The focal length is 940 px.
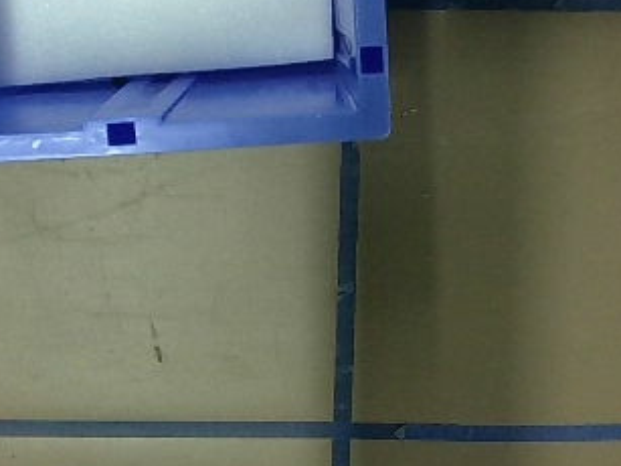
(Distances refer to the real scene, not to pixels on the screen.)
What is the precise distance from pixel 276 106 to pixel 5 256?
0.701 ft

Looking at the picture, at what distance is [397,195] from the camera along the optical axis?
496mm

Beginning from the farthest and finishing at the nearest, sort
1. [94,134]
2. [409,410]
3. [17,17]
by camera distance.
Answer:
[409,410] → [17,17] → [94,134]

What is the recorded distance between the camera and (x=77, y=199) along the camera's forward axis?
1.625ft

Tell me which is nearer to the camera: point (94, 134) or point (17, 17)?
point (94, 134)

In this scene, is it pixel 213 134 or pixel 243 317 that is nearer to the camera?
pixel 213 134

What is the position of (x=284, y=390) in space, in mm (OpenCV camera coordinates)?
(-15, 87, 528)

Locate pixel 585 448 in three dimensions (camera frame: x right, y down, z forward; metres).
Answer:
(0.155, 0.121, 0.540)

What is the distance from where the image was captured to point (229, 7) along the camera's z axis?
44.4 cm

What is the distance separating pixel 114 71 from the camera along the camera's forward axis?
44.9cm

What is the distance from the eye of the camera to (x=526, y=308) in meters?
0.515

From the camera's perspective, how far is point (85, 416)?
532 millimetres

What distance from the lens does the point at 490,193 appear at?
19.55 inches

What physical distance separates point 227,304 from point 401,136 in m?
0.131

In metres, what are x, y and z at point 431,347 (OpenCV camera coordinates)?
(0.067, 0.063, 0.521)

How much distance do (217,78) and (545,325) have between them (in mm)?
224

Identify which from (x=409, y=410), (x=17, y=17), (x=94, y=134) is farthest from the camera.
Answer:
(x=409, y=410)

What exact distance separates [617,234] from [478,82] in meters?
0.113

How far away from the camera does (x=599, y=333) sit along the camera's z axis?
0.520 meters

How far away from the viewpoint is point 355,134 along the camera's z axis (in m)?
0.346

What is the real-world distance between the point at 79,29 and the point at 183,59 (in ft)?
0.169

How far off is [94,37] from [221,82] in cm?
6.5

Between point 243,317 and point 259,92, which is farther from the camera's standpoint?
point 243,317
